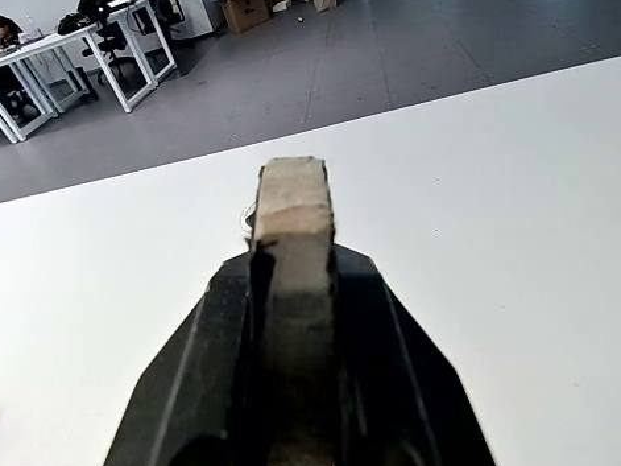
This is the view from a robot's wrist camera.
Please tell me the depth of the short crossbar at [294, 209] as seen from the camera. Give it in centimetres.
~9cm

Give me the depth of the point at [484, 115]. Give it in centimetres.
~34cm

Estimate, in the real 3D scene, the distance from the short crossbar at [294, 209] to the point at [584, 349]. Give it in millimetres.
~155mm

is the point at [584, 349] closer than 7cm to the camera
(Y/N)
N

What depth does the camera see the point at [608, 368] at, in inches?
~6in

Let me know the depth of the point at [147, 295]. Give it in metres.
~0.28m

